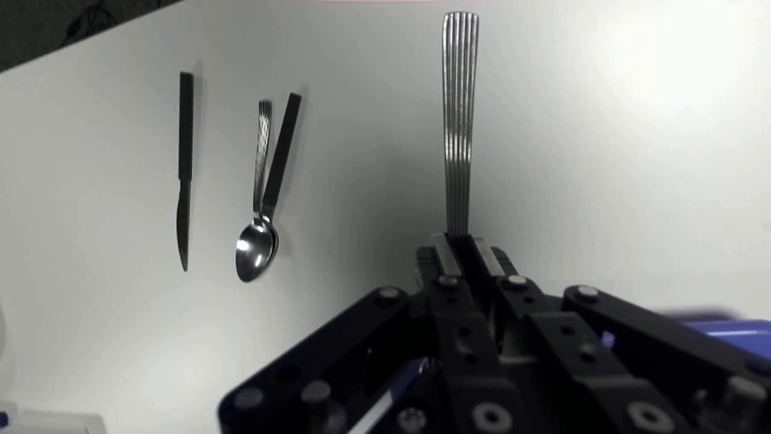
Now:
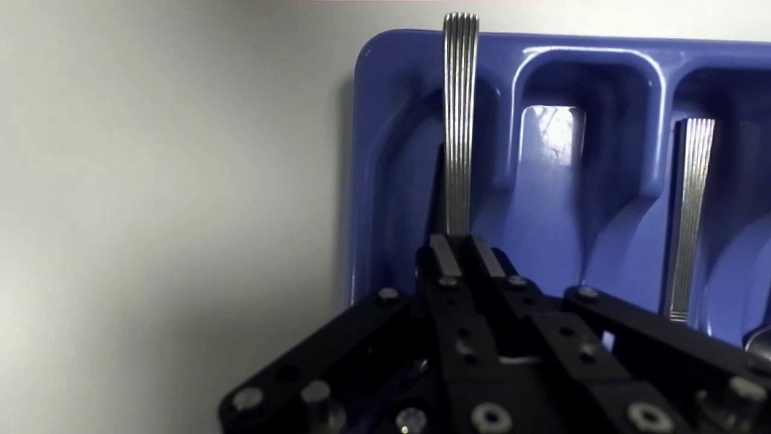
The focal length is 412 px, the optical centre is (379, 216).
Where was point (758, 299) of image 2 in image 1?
out of view
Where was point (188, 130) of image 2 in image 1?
hidden
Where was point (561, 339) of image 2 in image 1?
on the gripper
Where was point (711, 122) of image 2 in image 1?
hidden
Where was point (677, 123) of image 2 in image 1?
hidden
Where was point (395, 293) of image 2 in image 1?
on the gripper
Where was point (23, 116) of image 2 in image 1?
[228, 374]
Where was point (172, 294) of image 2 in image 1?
out of view
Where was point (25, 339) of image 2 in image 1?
out of view
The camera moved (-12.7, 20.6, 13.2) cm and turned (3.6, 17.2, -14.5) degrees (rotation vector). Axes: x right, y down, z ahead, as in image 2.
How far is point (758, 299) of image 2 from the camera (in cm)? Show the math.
Match in image 1: out of view, so can't triangulate
Depth ≈ 23.6 cm
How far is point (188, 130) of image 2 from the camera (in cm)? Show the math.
Match in image 1: hidden, so can't triangulate
Depth ≈ 25.0 cm
